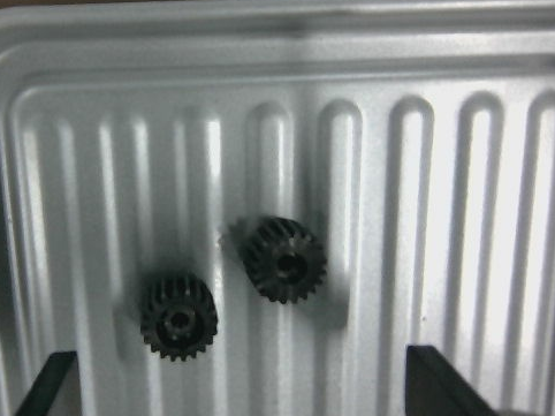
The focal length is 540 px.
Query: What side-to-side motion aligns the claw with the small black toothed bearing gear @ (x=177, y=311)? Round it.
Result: Left: 2 centimeters
